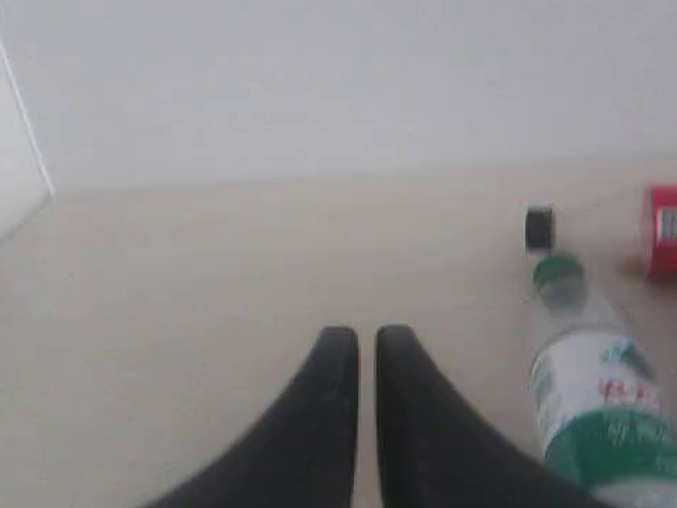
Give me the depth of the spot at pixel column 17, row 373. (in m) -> 0.506 m
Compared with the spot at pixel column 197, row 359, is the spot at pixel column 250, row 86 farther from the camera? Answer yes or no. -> yes
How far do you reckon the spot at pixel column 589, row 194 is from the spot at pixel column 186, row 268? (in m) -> 0.362 m
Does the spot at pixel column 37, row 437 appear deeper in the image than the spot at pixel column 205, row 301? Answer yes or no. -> no
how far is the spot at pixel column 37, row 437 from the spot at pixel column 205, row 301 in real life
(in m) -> 0.154 m
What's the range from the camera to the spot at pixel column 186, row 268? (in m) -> 0.601 m
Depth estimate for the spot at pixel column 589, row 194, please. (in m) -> 0.612 m
